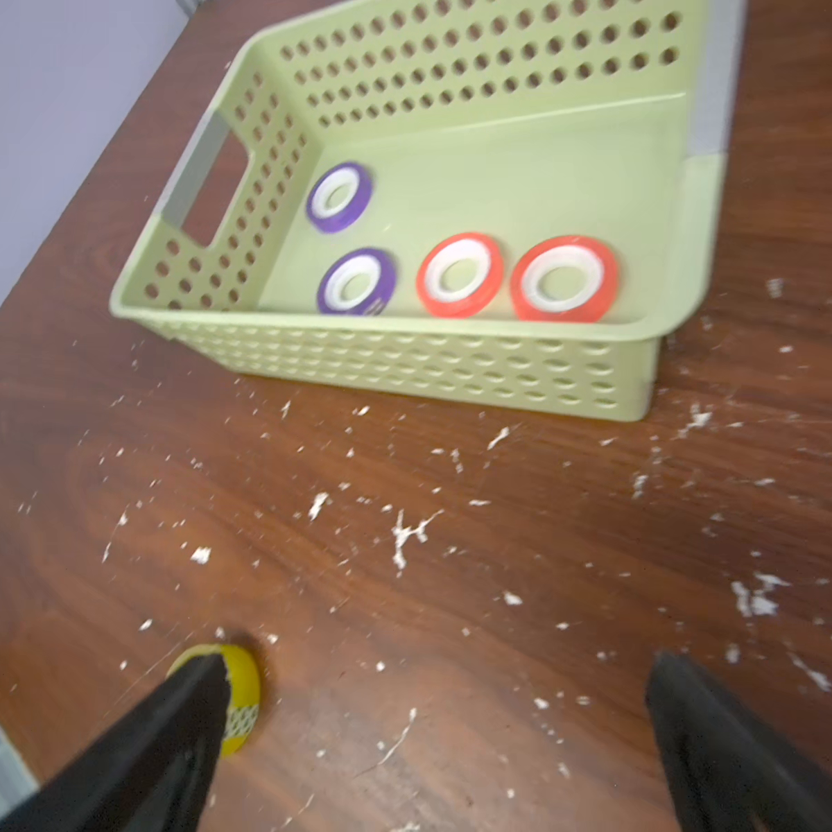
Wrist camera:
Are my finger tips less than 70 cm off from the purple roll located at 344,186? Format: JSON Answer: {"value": true}
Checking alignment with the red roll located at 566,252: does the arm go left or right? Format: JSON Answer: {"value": "right"}
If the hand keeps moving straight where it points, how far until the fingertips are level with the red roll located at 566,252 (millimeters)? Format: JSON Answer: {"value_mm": 203}
